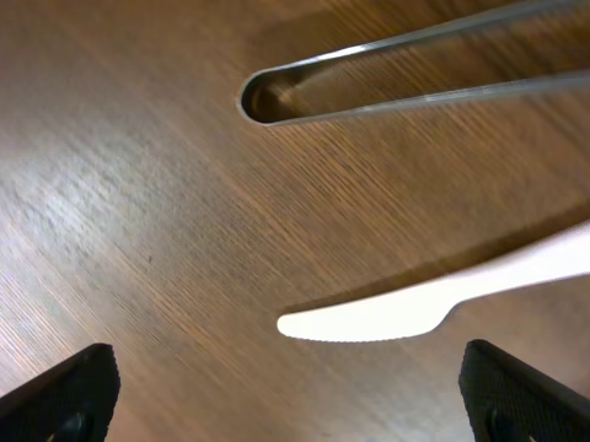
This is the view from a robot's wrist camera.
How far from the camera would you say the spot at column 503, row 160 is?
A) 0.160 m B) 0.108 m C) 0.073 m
A
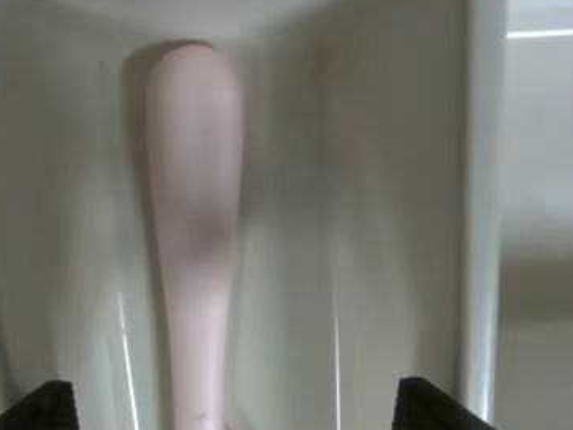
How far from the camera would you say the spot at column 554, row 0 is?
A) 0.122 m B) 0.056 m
A
